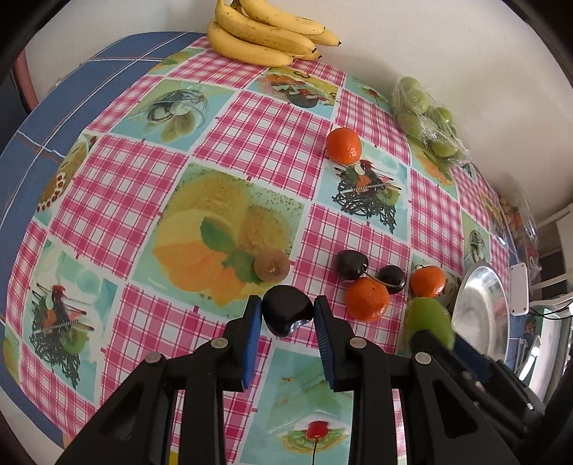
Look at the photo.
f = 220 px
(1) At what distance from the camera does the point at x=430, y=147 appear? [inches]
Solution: 11.7 inches.
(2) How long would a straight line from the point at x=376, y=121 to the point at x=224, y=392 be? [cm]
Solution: It's about 38.2 centimeters.
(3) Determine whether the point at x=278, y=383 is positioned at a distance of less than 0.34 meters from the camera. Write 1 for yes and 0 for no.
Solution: 1
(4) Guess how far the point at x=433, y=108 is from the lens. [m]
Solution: The point at x=433, y=108 sits about 0.263 meters away.
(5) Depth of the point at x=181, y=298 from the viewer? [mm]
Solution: Roughly 147 millimeters.
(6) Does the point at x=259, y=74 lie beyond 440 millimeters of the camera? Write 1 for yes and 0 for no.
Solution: 0
